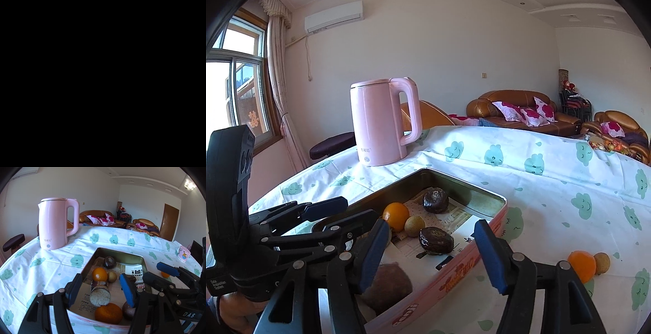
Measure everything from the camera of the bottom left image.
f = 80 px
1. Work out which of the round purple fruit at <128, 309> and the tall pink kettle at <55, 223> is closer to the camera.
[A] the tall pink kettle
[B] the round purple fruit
B
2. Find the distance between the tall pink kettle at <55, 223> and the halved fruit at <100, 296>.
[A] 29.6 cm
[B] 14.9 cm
A
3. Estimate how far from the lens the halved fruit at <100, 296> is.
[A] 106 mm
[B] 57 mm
A
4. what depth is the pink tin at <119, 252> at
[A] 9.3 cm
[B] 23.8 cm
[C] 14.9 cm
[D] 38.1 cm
B
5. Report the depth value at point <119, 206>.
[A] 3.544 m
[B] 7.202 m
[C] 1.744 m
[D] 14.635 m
A
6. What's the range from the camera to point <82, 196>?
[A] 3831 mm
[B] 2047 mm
B
